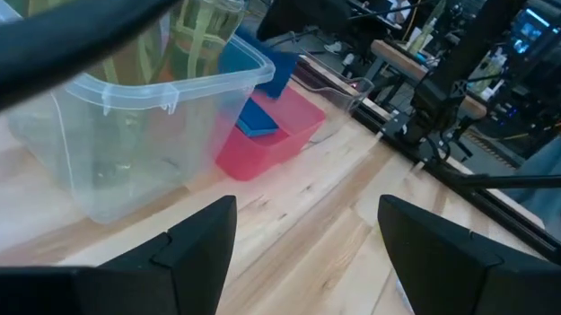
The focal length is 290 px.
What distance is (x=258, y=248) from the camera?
0.991 feet

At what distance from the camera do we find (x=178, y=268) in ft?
0.20

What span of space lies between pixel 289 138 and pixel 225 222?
284 millimetres

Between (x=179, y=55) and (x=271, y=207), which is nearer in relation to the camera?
(x=179, y=55)

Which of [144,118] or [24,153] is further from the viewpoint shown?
[24,153]

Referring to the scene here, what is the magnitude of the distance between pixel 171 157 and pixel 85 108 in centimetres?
9.2

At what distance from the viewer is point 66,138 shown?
212 mm

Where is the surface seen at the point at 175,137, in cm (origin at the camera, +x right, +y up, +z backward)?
(-8.7, 1.6, -24.2)

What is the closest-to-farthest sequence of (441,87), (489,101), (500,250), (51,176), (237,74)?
(500,250) < (237,74) < (51,176) < (441,87) < (489,101)

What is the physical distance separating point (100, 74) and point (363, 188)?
15.19 inches

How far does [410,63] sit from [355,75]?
0.84 metres

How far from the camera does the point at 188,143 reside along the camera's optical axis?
26.6 cm

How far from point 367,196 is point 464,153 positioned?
11.247 feet

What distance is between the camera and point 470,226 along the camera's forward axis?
521 mm

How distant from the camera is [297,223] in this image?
0.35 meters

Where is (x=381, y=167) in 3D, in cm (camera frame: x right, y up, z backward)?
(19.1, -1.9, -55.1)

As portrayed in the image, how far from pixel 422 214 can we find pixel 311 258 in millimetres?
253

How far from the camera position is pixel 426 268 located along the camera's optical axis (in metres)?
0.08

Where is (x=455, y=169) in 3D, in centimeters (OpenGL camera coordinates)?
(39.2, -2.6, -64.4)

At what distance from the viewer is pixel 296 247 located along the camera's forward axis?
32.4cm

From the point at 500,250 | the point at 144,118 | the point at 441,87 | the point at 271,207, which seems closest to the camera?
the point at 500,250

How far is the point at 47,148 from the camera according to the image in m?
0.25

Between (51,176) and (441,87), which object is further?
(441,87)
